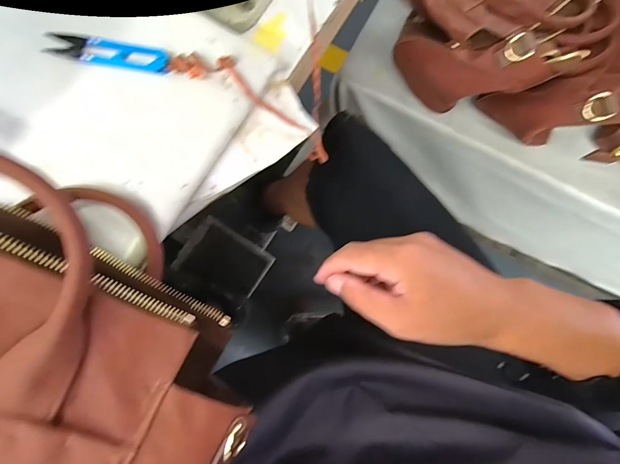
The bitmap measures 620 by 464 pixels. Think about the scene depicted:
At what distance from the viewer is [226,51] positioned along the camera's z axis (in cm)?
25.8

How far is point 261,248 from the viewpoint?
93.5 centimetres

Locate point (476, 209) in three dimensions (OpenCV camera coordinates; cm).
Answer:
(34.3, -4.6, 69.2)

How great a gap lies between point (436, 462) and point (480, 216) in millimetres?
551

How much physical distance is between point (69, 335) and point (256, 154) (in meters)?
0.181

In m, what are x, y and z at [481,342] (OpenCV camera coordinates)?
(0.118, 0.076, 0.230)

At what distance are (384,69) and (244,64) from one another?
33.6cm

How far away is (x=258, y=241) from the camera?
954 millimetres

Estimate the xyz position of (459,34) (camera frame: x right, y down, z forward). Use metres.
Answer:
(0.191, -0.251, 0.426)

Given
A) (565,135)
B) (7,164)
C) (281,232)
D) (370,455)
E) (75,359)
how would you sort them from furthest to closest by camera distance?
(281,232), (565,135), (370,455), (75,359), (7,164)

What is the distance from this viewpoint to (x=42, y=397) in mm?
165

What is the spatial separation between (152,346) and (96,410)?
0.039 metres

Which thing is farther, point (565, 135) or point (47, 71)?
point (565, 135)

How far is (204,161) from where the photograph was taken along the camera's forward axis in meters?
0.258

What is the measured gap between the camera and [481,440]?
27.9 centimetres

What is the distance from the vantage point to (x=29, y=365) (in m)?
0.161

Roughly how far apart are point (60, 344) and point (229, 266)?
2.399ft

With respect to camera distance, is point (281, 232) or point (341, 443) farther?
point (281, 232)

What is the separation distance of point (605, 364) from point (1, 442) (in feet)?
1.126

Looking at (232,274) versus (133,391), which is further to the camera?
(232,274)

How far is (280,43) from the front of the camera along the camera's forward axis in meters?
0.299

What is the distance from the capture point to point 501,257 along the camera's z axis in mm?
918

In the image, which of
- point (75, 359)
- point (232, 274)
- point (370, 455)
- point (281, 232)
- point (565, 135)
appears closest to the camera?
point (75, 359)
